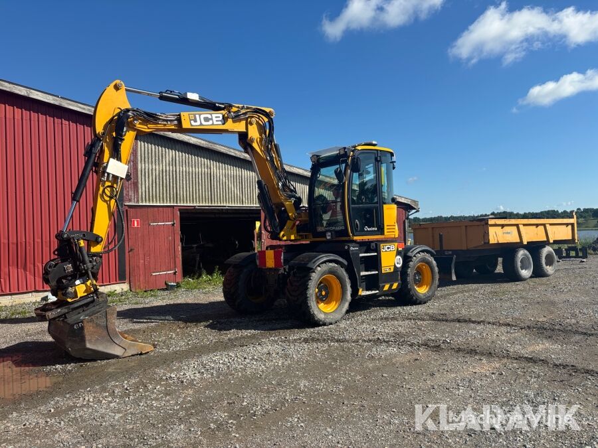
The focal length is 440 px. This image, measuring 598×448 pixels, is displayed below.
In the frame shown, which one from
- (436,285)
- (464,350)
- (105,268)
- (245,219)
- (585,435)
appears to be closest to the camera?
(585,435)

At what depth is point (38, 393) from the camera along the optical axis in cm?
481

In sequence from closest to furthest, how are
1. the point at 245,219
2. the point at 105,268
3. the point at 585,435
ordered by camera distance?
the point at 585,435
the point at 105,268
the point at 245,219

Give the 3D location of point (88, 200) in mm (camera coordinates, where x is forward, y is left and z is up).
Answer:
(12289, 5838, 644)

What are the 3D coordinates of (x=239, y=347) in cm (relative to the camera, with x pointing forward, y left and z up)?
(633, 85, -176)

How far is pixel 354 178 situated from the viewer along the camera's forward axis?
8664 mm

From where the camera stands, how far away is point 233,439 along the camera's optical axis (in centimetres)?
366

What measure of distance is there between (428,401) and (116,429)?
114 inches

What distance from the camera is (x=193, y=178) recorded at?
14117 mm

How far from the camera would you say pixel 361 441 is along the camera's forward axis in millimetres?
3584

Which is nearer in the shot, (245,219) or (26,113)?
(26,113)

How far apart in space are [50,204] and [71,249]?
6.55 metres

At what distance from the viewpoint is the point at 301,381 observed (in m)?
4.91

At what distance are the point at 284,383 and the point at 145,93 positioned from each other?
202 inches

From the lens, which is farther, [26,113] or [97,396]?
[26,113]

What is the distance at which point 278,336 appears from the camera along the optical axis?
6.97 meters

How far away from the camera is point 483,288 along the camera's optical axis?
11.8 meters

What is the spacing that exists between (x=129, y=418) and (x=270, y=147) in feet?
19.3

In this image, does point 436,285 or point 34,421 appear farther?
point 436,285

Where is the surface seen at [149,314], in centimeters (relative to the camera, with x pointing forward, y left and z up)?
(920, 309, -189)

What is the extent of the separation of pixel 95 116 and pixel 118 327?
3679mm

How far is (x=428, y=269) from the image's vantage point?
10008mm

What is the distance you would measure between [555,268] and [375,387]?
543 inches
